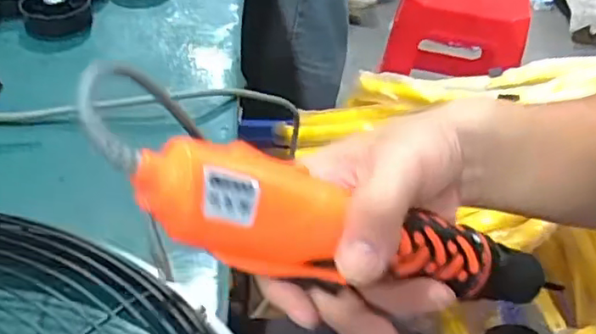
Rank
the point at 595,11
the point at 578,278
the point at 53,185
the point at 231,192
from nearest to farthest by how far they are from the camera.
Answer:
the point at 231,192, the point at 53,185, the point at 578,278, the point at 595,11

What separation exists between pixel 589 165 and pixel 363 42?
1844 mm

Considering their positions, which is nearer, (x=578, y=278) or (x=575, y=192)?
(x=575, y=192)

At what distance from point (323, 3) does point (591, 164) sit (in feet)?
2.839

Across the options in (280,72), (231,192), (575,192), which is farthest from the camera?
(280,72)

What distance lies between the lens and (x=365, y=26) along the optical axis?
6.956ft

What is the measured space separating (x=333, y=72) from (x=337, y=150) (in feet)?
3.280

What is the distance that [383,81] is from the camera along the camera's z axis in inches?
31.49

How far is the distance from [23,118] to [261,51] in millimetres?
747

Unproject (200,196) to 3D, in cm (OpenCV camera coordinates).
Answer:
(-4.0, 1.2, 24.4)

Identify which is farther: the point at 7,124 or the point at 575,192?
the point at 7,124

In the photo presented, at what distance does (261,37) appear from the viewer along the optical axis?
1171 millimetres

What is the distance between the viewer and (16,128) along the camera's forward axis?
1.573 ft

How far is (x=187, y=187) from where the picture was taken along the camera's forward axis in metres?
0.244

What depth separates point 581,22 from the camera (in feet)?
6.794

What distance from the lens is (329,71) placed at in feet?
4.218

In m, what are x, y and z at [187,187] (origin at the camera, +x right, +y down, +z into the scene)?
(-0.045, 0.009, 0.244)

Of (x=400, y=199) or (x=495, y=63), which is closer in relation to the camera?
(x=400, y=199)

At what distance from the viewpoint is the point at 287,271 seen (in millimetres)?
274

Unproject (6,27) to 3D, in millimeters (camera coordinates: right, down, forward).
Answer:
(-286, -137, 585)

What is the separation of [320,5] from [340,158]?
0.912 m

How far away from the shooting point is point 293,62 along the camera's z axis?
1240mm

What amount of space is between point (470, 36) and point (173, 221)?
120.2 centimetres
